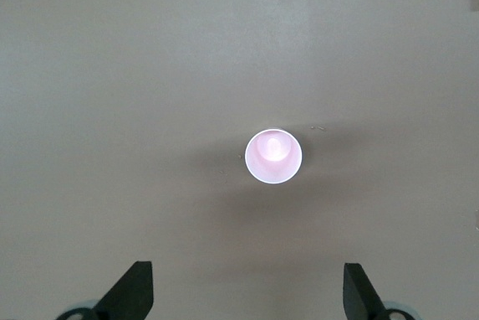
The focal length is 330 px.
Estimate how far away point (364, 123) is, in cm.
51.1
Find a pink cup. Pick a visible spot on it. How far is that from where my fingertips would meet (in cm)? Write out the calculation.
Where the fingertips would meet: pixel (249, 270), depth ≈ 16.4 cm
Pink cup: pixel (273, 154), depth ≈ 52.0 cm
Ahead = object depth − fingertip depth = 52.0 − 16.4 = 35.6 cm
Right of the fingertips ≈ 1.6 cm
Down from the fingertips ≈ -5.1 cm
Total distance = √(ahead² + right² + down²) = √(35.6² + 1.6² + (-5.1)²) = 36.0 cm
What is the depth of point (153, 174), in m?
0.530
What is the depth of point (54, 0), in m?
0.475
